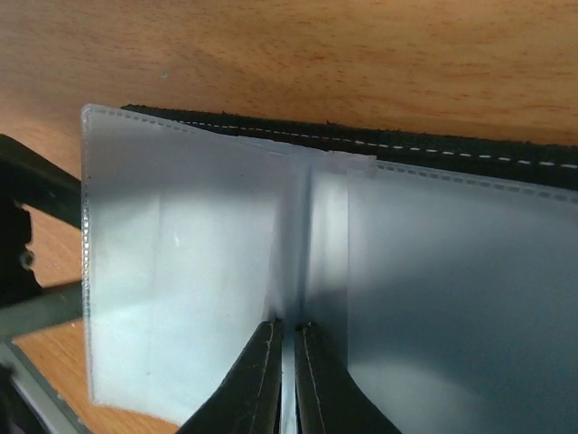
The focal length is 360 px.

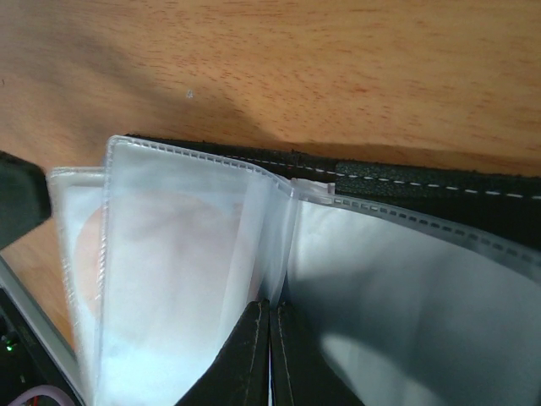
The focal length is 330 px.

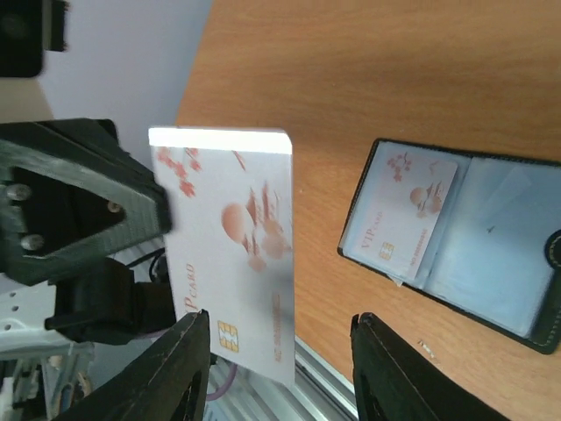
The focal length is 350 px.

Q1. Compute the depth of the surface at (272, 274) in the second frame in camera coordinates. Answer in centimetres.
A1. ~8.7 cm

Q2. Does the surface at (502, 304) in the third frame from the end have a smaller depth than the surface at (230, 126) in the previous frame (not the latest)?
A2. yes

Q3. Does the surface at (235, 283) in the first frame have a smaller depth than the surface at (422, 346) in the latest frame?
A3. yes

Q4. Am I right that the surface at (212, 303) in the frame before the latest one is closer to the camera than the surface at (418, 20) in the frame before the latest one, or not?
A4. no

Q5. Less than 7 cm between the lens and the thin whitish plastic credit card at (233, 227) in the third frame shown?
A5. no

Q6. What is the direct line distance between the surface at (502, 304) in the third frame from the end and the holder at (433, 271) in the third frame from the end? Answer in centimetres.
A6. ~1.3 cm

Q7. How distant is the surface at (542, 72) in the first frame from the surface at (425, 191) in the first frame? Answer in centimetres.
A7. ~2.7 cm

